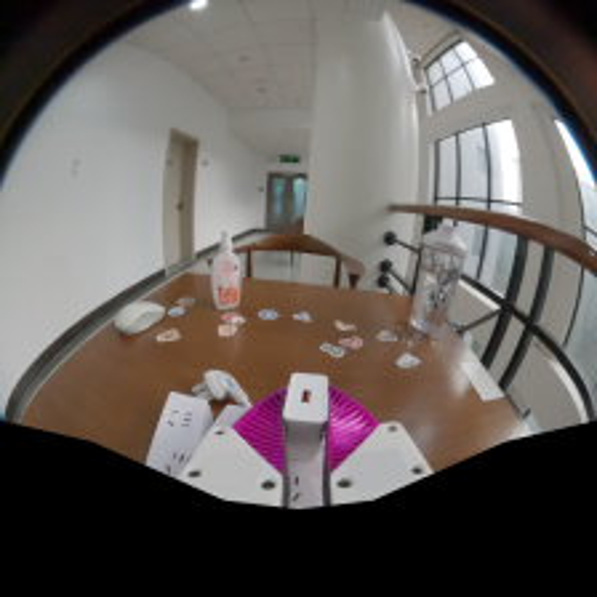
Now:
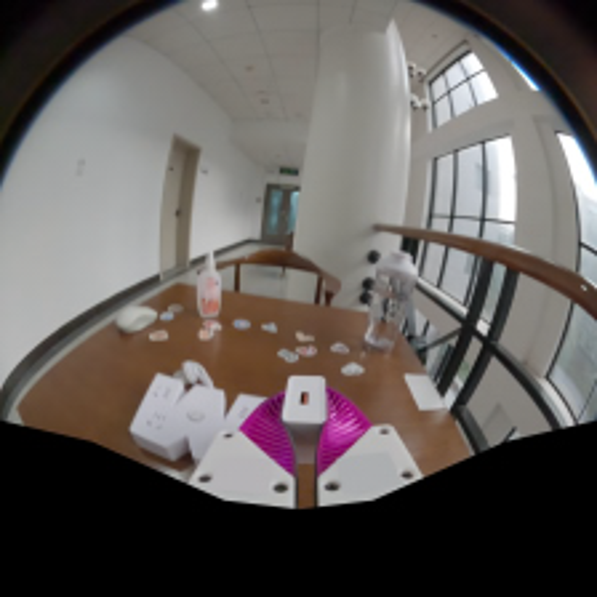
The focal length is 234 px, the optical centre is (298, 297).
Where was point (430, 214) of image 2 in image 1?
[435, 196]
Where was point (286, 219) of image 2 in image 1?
[289, 208]
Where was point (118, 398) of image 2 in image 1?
[122, 424]
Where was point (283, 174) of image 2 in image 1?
[285, 162]
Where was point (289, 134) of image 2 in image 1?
[288, 122]
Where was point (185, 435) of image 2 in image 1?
hidden
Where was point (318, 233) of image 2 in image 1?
[330, 216]
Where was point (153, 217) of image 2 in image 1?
[154, 211]
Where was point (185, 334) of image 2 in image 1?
[200, 331]
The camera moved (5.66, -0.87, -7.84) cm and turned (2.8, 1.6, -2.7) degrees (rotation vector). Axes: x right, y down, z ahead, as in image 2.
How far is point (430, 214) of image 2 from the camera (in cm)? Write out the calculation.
Same point in image 1: (435, 196)
Lens distortion: too large to triangulate
Depth ≈ 546.0 cm
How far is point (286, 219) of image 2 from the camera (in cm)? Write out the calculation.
Same point in image 1: (289, 208)
Lens distortion: small
With the camera's turn undone = (289, 208) rotated by (-2.8, -1.6, 2.7) degrees = (287, 220)
Shift in x = 287 - 286 = 1 px, too small to triangulate
Depth ≈ 703.0 cm
